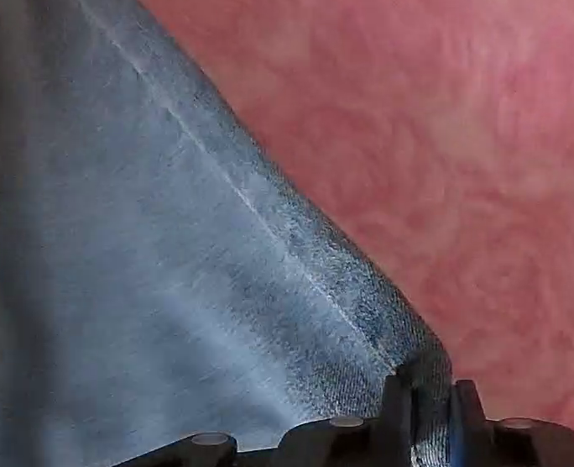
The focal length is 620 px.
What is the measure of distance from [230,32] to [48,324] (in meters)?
0.207

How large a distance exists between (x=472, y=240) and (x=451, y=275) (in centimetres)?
2.4

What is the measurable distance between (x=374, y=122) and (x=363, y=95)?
0.064 ft

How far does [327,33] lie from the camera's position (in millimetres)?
362

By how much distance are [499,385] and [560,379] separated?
31mm

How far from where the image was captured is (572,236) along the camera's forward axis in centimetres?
30.5

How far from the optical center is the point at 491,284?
0.286m

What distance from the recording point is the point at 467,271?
11.33 inches

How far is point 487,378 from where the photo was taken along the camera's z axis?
26.0 cm

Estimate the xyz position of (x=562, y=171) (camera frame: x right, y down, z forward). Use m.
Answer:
(0.152, -0.036, 0.329)

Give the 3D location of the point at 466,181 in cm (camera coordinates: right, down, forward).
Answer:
(9.1, -2.7, 31.6)

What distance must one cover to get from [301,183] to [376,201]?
3.7 cm

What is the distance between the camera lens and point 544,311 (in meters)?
0.280

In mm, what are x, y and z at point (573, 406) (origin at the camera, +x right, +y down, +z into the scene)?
(126, 78, 256)

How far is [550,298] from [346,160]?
0.121m

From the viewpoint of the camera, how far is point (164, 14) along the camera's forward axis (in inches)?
13.97

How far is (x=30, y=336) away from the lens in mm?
210

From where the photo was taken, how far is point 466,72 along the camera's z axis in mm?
359
